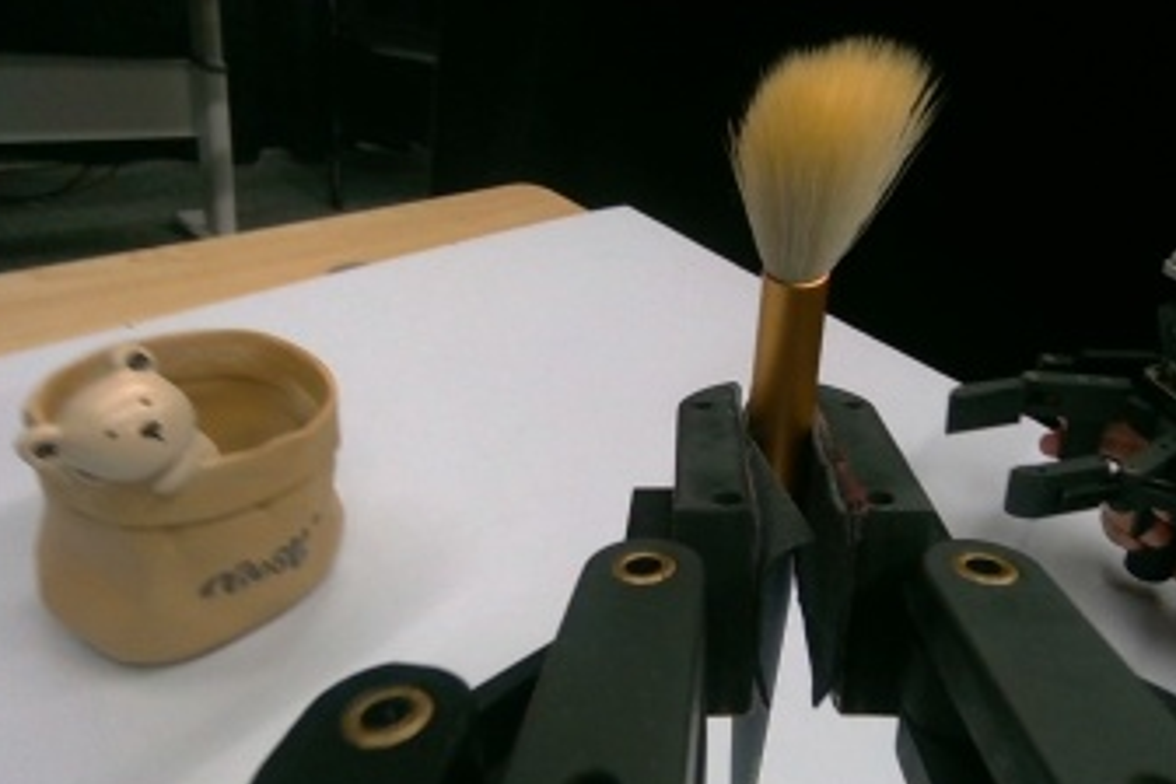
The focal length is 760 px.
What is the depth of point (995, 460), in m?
0.484
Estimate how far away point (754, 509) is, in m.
0.080
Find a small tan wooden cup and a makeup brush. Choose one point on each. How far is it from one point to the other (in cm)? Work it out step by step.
Small tan wooden cup: pixel (190, 533), depth ≈ 21.0 cm
Makeup brush: pixel (838, 113), depth ≈ 8.2 cm
Difference in the image plane ≈ 16.9 cm
Depth difference = 21.0 - 8.2 = 12.8 cm
Straight-line distance = √(difference in the image plane² + depth difference²) = √(16.9² + 12.8²) = 21.2 cm
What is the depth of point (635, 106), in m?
1.060
